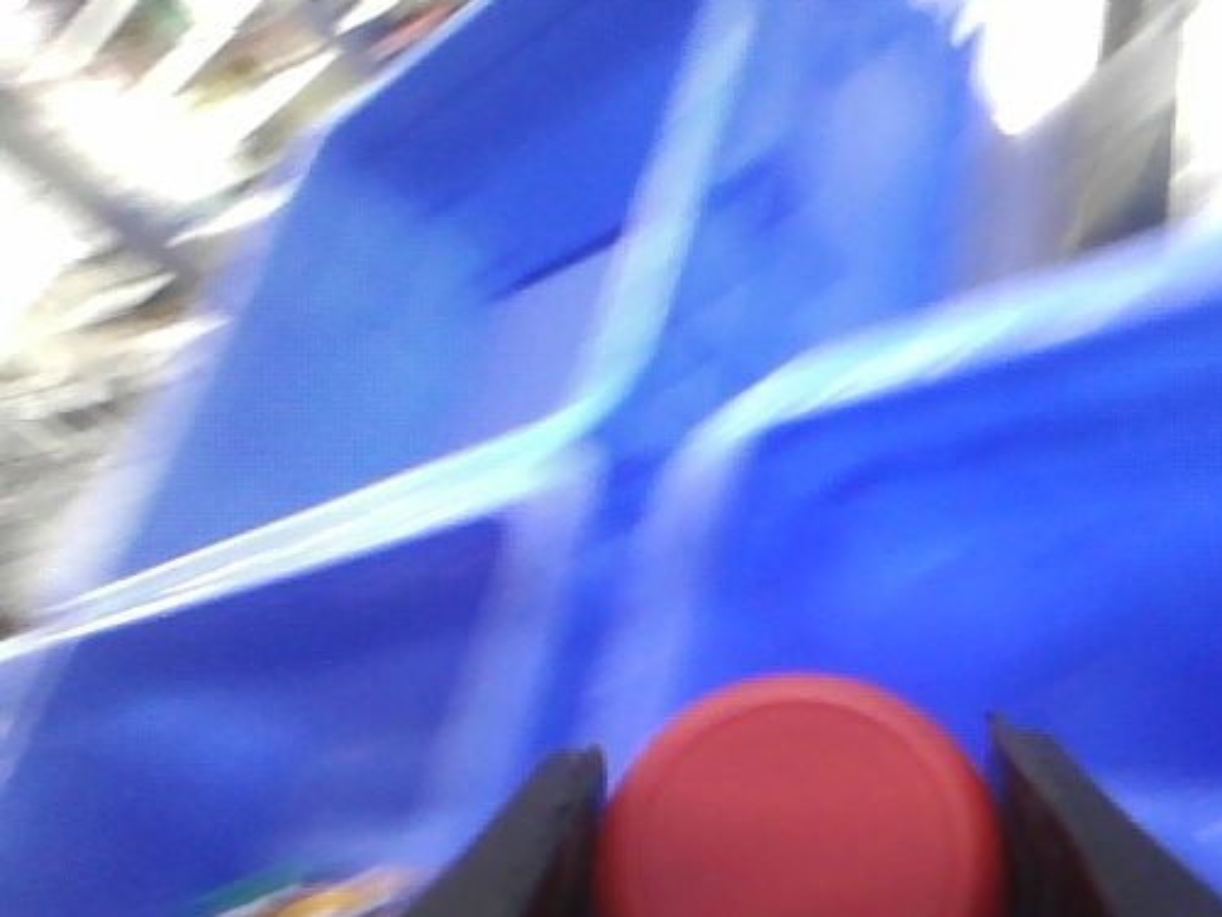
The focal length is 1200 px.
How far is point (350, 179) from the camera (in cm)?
73.1
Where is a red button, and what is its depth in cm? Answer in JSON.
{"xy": [798, 857], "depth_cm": 10.1}
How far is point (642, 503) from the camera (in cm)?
37.0
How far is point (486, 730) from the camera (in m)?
0.308
